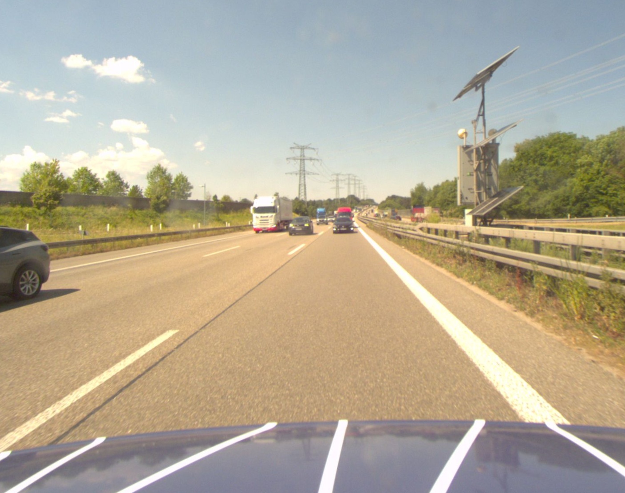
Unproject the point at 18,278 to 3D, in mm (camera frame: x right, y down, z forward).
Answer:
(-5963, 622, 8854)

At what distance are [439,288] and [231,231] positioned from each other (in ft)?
131

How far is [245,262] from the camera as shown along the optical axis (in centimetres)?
1551

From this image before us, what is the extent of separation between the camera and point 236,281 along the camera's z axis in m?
11.3

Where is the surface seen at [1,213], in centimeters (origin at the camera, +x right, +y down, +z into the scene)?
(-3126, -346, 4351)

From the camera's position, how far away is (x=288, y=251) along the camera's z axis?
64.6 ft

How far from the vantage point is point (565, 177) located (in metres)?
74.7

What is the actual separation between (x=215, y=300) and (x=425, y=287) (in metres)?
4.61

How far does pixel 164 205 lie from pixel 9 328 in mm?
59254

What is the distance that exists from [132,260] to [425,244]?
12707 mm

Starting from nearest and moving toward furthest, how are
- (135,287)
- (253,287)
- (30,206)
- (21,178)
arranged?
(253,287) → (135,287) → (30,206) → (21,178)

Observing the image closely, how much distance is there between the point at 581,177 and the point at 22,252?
80.0m

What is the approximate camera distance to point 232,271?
13101 mm

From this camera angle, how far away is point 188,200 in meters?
79.4

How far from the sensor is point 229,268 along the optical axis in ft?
45.7

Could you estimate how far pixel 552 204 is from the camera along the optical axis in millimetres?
70760

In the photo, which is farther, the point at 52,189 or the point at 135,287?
the point at 52,189

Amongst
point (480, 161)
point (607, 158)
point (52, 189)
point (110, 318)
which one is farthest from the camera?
point (607, 158)

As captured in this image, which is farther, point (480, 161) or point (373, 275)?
point (480, 161)

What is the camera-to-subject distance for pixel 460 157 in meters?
13.2

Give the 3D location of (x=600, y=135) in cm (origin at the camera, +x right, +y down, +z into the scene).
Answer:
(5009, -1913, 6509)

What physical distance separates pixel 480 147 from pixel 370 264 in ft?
16.8

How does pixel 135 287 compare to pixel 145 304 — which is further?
pixel 135 287
